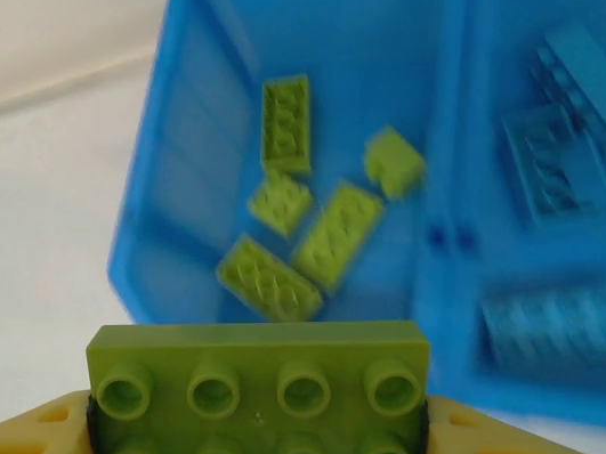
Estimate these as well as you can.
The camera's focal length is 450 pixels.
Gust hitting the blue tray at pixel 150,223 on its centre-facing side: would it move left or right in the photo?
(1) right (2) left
2
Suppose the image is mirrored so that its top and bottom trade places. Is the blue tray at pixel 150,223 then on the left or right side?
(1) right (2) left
2
